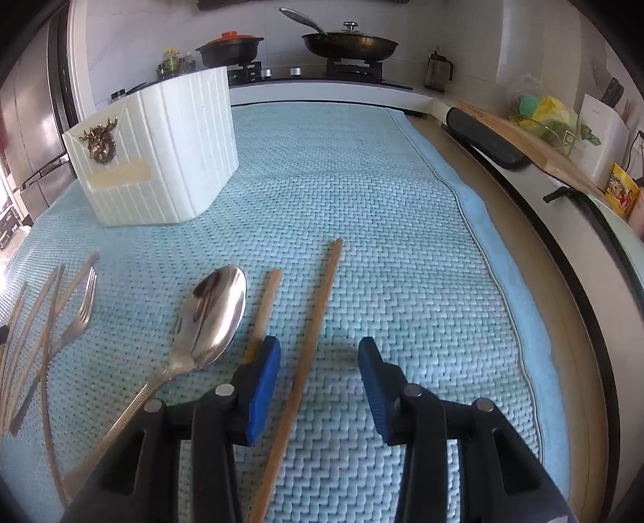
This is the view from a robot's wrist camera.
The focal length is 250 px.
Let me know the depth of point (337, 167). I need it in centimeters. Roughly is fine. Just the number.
26
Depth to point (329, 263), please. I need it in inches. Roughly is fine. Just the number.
6
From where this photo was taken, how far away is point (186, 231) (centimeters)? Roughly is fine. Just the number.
19
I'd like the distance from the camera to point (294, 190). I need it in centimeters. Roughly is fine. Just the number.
22
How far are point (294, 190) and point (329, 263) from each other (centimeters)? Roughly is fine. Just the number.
9
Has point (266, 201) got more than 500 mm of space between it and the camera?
No
